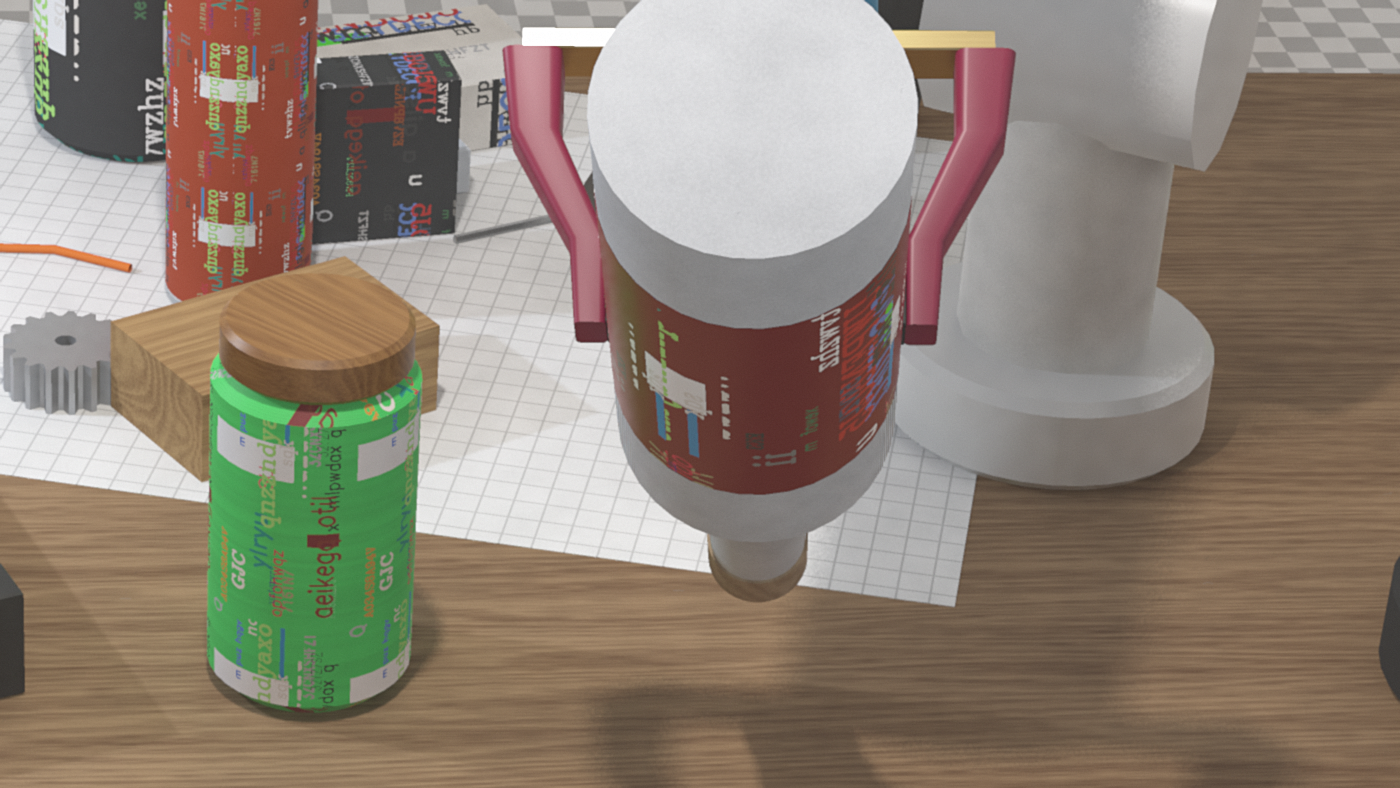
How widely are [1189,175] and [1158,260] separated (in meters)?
0.23

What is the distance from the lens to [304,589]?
1185mm

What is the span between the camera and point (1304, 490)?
137.8 cm

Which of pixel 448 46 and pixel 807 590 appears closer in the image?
pixel 807 590

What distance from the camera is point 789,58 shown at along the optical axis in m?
0.91

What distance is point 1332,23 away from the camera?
10.804ft

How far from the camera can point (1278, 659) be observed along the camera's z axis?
1.28m

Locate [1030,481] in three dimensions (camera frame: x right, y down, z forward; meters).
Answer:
(0.114, 0.030, 1.360)

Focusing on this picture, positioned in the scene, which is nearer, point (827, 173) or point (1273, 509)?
point (827, 173)

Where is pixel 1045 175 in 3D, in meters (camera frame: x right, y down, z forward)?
(0.117, -0.074, 1.331)

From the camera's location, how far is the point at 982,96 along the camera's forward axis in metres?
1.06

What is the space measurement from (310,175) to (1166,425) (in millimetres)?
319

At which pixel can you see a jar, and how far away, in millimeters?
(313, 491), 1169 millimeters

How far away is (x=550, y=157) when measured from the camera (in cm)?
105.8

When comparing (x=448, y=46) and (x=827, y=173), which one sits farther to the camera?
(x=448, y=46)

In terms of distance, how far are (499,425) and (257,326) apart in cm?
22.0

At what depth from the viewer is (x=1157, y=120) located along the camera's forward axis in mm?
1298

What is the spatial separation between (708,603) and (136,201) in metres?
0.34
